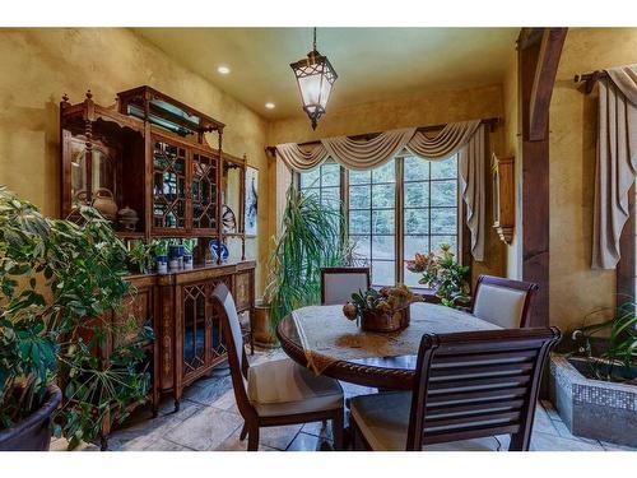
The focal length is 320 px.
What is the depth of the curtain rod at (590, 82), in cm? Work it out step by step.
Opposite edges: (573, 81), (607, 74)
Actual size ≈ 24.0 cm
Size in pixels = √((607 − 573)² + (81 − 74)²) = 35 px
Depth = focal length × actual size / size in pixels = 320 × 24.0 / 35 = 219.4 cm
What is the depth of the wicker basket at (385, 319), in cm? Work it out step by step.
Opposite edges: (360, 323), (410, 318)
Actual size ≈ 26.0 cm
Size in pixels = √((410 − 360)² + (323 − 318)²) = 50 px
Depth = focal length × actual size / size in pixels = 320 × 26.0 / 50 = 166.4 cm
